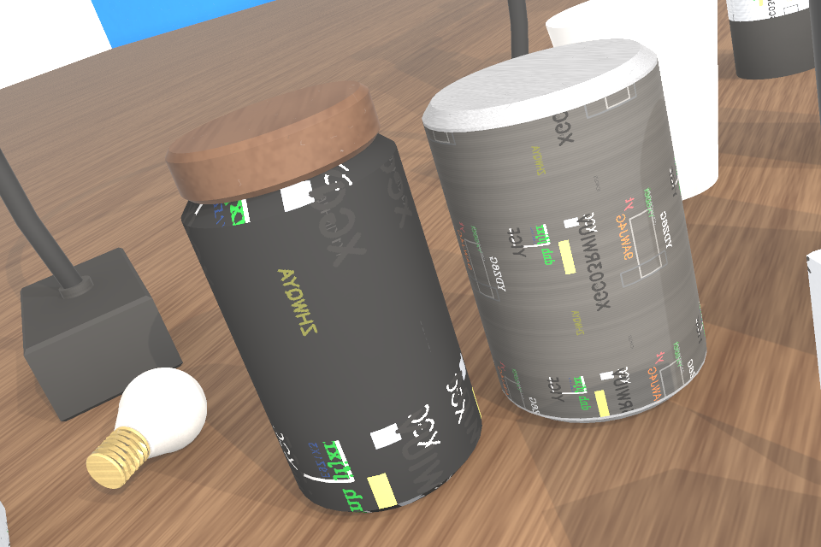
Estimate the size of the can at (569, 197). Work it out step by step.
True size ≈ 12.4 cm
Endpoints: (529, 54), (632, 415)
Size in pixels = sqrt((632 - 529)^2 + (415 - 54)^2) = 375 px
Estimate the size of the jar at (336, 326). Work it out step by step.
True size ≈ 13.2 cm
Endpoints: (261, 101), (397, 507)
Size in pixels = sqrt((397 - 261)^2 + (507 - 101)^2) = 428 px
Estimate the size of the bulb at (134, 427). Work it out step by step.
True size ≈ 4.9 cm
Endpoints: (88, 457), (200, 386)
Size in pixels = sqrt((200 - 88)^2 + (457 - 386)^2) = 133 px
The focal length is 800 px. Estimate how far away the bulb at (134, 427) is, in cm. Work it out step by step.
Distance = focal length * true size / size in pixels = 800 * 4.9 / 133 = 29.5 cm
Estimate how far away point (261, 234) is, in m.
0.210
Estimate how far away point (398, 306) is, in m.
0.228
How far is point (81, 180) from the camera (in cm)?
97.7
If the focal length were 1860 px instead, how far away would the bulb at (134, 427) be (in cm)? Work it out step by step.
Distance = focal length * true size / size in pixels = 1860 * 4.9 / 133 = 68.5 cm
